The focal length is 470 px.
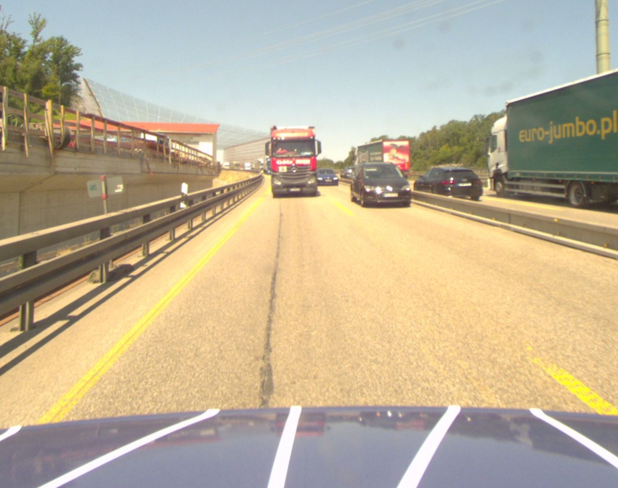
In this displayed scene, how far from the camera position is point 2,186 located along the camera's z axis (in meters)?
12.6

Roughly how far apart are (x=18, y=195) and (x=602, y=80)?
17.9m

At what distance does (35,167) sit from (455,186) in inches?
561

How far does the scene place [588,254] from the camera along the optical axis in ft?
26.2

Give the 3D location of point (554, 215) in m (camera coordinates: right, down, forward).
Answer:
(7.45, -0.95, 14.52)

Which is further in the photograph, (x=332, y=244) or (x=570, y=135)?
(x=570, y=135)

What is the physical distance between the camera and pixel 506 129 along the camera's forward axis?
19416mm

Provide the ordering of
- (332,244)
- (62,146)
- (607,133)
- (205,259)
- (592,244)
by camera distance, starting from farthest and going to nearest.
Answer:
(62,146) → (607,133) → (332,244) → (205,259) → (592,244)

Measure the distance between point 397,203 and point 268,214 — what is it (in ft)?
17.8

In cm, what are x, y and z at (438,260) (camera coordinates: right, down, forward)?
(226, 24, 842)

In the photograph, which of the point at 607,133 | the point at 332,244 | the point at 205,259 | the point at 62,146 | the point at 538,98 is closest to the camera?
the point at 205,259

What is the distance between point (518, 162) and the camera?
734 inches

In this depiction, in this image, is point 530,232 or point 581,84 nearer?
point 530,232

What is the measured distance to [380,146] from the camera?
146 ft

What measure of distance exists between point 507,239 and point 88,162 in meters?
14.9

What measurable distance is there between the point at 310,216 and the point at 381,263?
7.96 m

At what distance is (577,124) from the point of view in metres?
14.4

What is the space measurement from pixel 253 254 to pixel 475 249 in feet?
14.4

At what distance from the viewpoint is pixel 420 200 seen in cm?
1806

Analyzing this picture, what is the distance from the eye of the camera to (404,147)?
140 ft

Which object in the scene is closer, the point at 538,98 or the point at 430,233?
the point at 430,233

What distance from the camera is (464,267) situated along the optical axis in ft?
25.8

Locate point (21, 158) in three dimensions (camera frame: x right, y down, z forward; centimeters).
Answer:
(-816, -245, 1283)
